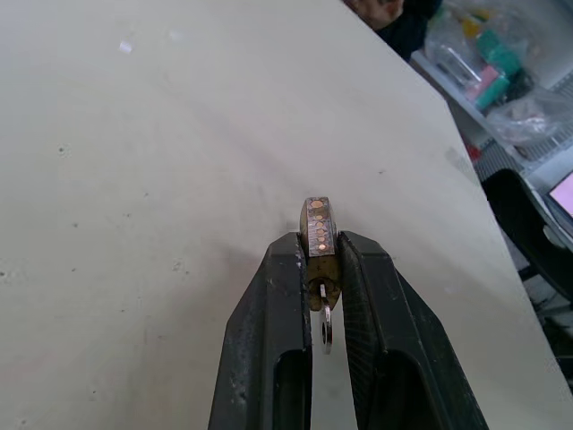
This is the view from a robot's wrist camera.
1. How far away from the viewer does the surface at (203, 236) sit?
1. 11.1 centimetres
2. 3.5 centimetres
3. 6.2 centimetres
1. 11.1 centimetres
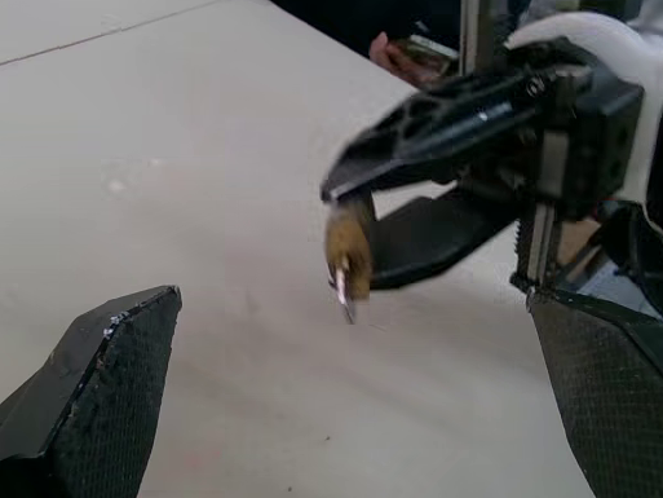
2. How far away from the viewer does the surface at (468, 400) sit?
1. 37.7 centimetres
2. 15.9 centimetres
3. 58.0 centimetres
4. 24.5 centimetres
4. 24.5 centimetres
